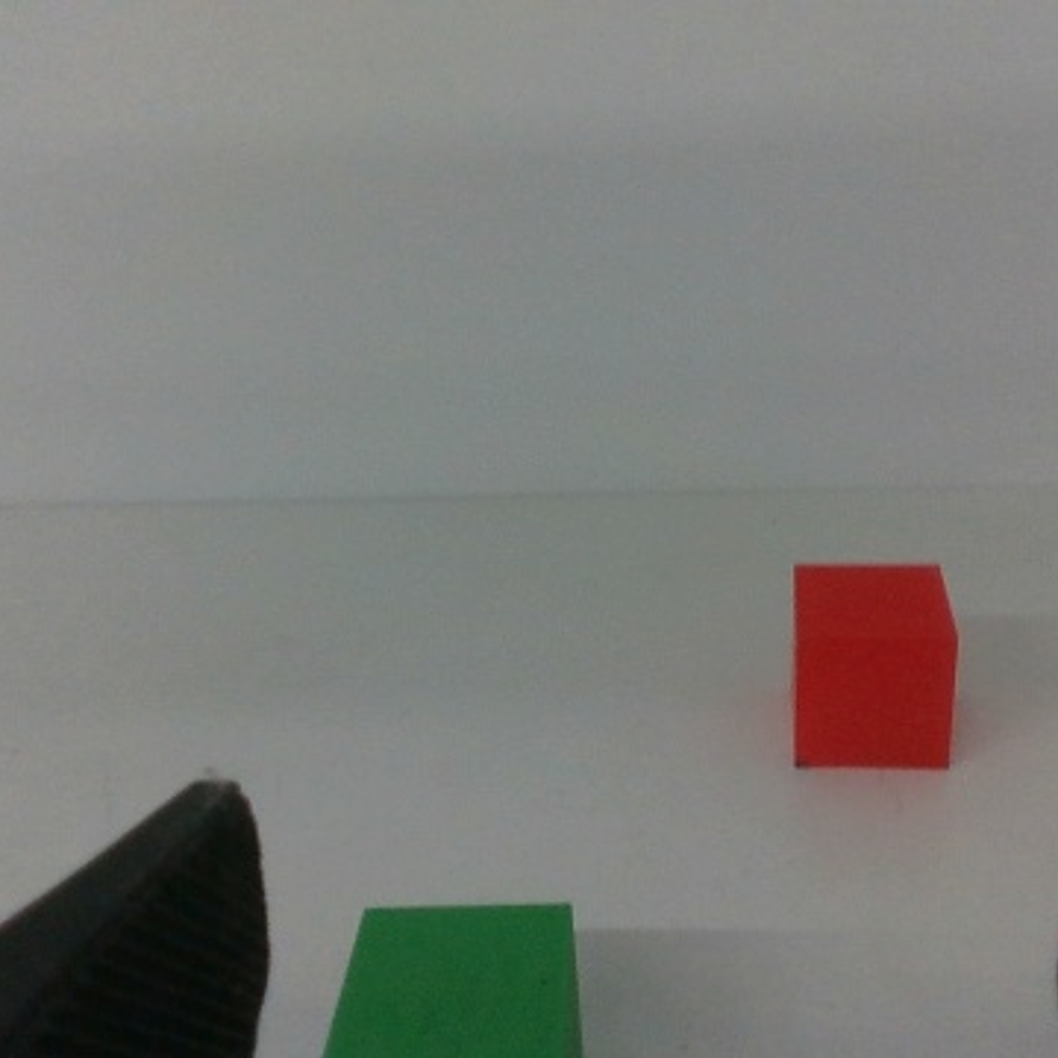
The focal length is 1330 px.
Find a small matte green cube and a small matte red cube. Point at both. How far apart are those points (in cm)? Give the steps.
Small matte green cube: pixel (459, 971), depth: about 29.4 cm
Small matte red cube: pixel (877, 633), depth: about 41.7 cm
Offset across the image: about 13.5 cm
Depth offset = 41.7 - 29.4 = 12.3 cm
Straight-line distance = sqrt(offset across the image^2 + depth offset^2) = sqrt(13.5^2 + 12.3^2) = 18.3 cm
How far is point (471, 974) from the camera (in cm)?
29.4
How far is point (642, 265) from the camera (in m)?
0.599
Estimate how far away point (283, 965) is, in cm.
36.8
